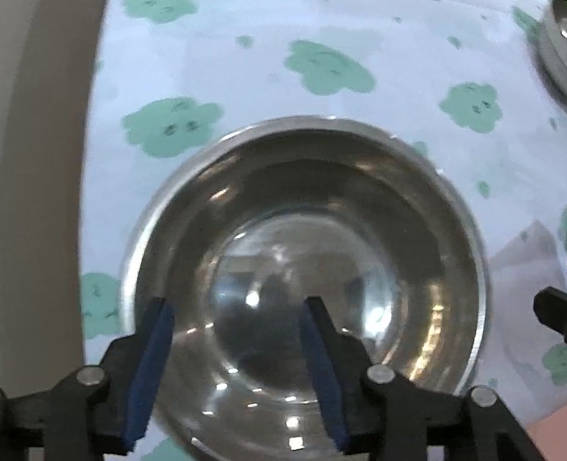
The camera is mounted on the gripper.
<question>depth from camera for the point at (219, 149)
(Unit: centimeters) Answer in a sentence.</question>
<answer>I'd say 15.9 cm.</answer>
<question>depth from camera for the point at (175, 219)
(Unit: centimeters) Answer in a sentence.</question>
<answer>I'd say 16.1 cm.</answer>
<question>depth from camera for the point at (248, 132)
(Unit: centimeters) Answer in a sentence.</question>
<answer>I'd say 16.2 cm.</answer>
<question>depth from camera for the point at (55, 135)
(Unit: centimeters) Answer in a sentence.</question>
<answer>I'd say 57.5 cm.</answer>
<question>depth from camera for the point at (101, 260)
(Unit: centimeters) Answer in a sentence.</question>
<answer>I'd say 20.7 cm.</answer>
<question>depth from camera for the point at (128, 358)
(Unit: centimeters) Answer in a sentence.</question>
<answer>I'd say 8.3 cm.</answer>
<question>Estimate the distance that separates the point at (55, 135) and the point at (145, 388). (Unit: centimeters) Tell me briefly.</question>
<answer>Roughly 67.7 cm.</answer>
